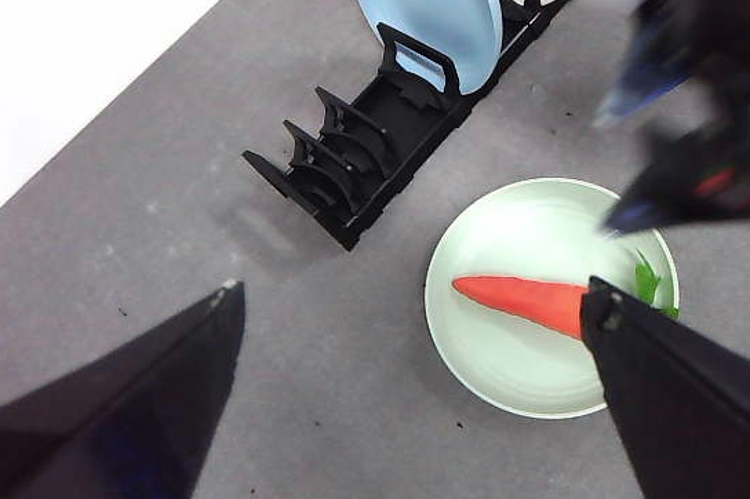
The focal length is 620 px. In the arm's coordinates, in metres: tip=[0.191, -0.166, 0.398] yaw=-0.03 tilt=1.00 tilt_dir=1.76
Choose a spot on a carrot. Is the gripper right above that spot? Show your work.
Carrot: at (549, 303)
Spot straight below the gripper: below the image
Gap right in the image ≈ -0.007 m
Gap up in the image ≈ 0.146 m
Image right, in the arm's axes = (cos(yaw), sin(yaw)) = (cos(-0.03), sin(-0.03)) = (1.000, -0.030)
Image up, in the arm's axes = (-sin(yaw), cos(yaw)) = (0.030, 1.000)
Move = gap right * image right + gap up * image up = -0.007 * (1.000, -0.030) + 0.146 * (0.030, 1.000) = (-0.003, 0.146) m
New position = tip + move = (0.191, -0.166) + (-0.003, 0.146) = (0.188, -0.020) m
Length of the move = sqrt((-0.003)^2 + 0.146^2) = 0.146 m
Lined up (within 0.02 m)? 0.146 >= 0.02, so no
